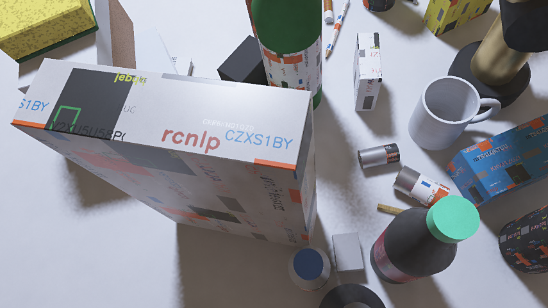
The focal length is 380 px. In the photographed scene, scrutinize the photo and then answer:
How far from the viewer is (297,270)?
1.224ft

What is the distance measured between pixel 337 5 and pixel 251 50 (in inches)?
8.04

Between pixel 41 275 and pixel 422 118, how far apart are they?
54.1 centimetres

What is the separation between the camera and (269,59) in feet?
1.45

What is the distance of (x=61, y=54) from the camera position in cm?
43.8

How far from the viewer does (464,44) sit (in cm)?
56.8

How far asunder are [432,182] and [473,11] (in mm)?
290

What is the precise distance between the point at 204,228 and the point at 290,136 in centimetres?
33.0

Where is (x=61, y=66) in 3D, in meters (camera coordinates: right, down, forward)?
(-0.143, -0.059, 0.253)

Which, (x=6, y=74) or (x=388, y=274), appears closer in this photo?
(x=388, y=274)

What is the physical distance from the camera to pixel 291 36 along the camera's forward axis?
391 millimetres

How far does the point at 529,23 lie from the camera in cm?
37.5

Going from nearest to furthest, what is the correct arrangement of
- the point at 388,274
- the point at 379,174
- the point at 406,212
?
the point at 406,212 → the point at 388,274 → the point at 379,174

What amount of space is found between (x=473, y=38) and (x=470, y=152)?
0.755 feet

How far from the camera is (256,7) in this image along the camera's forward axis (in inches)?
15.14

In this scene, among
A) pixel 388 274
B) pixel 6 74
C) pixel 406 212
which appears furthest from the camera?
pixel 6 74

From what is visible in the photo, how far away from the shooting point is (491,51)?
45.7cm

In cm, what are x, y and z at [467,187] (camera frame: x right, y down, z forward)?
(23.9, 4.2, 46.2)

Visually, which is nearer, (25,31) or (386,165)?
(25,31)

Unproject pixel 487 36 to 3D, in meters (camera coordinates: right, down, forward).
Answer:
(0.265, -0.146, 0.462)

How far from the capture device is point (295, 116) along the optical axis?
0.22 m

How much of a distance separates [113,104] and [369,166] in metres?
0.35

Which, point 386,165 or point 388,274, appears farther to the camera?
point 386,165
